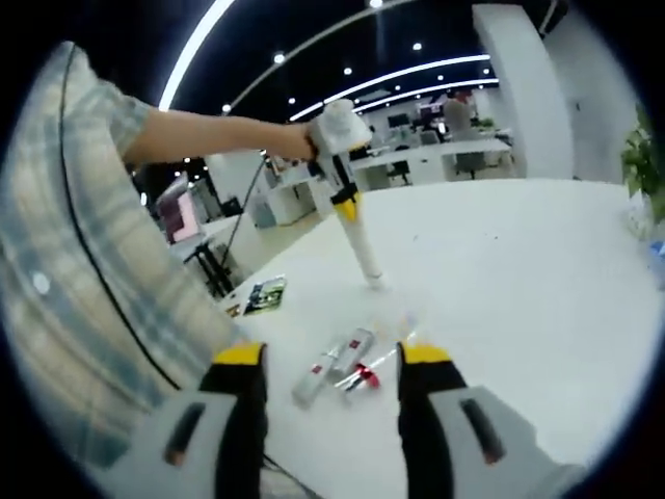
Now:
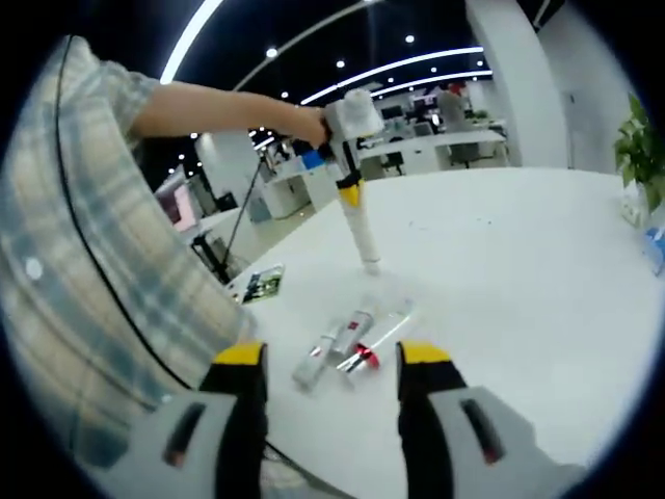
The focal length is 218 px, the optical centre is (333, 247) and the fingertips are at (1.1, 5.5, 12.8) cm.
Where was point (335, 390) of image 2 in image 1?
[334, 407]
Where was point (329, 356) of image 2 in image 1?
[329, 374]
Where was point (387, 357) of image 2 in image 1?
[388, 378]
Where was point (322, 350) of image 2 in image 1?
[322, 368]
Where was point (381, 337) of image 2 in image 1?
[383, 356]
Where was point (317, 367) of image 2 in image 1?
[316, 384]
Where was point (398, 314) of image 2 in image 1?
[400, 331]
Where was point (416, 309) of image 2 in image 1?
[418, 325]
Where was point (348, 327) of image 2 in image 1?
[349, 346]
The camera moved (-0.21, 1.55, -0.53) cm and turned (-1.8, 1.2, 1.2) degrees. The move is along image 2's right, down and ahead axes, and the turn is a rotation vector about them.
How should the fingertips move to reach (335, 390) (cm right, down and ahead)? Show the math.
In image 1: (334, 407)
Lens distortion: too large to triangulate
Estimated depth ≈ 24.7 cm
Right of the camera ≈ 0.3 cm
Down from the camera ≈ 19.1 cm
From the fingertips = (right, down, depth) − fingertips = (0.3, 19.1, 24.7) − (1.1, 5.5, 12.8) = (-0.8, 13.6, 11.9) cm
Between the fingers? no
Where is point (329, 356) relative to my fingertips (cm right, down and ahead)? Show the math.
In image 1: (329, 374)
Lens distortion: too large to triangulate
Estimated depth ≈ 29.1 cm
Right of the camera ≈ -0.5 cm
Down from the camera ≈ 15.8 cm
From the fingertips = (right, down, depth) − fingertips = (-0.5, 15.8, 29.1) − (1.1, 5.5, 12.8) = (-1.6, 10.3, 16.3) cm
Between the fingers? no
